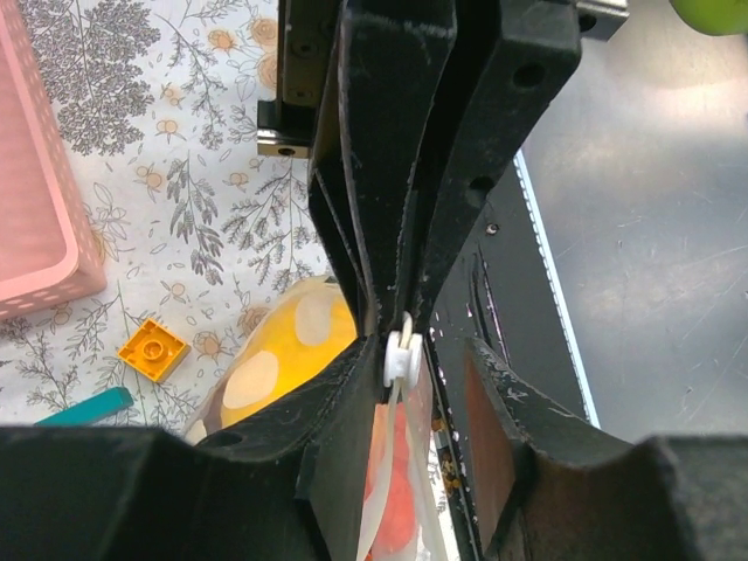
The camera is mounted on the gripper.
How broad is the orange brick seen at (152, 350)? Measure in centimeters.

4

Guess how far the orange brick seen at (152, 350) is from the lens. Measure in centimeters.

35

